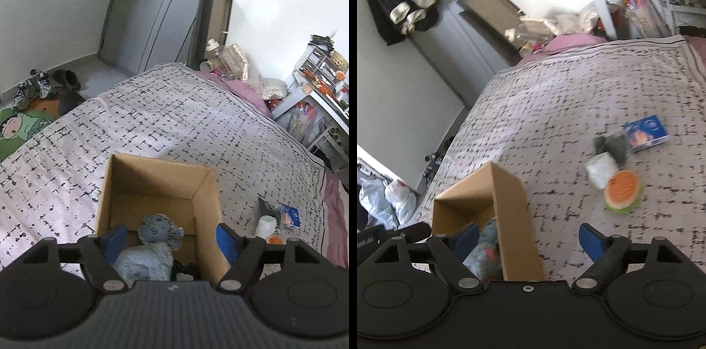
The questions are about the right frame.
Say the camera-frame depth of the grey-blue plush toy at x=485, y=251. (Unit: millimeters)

The grey-blue plush toy at x=485, y=251 sits about 273 mm away.

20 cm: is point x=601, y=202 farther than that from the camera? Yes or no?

Yes.

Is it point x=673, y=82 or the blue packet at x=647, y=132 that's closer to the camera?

Pretty sure it's the blue packet at x=647, y=132.

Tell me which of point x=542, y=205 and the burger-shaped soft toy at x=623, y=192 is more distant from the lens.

Point x=542, y=205 is further away.

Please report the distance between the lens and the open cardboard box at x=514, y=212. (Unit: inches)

I'd estimate 11.0 in.

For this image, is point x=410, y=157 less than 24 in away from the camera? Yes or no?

No.

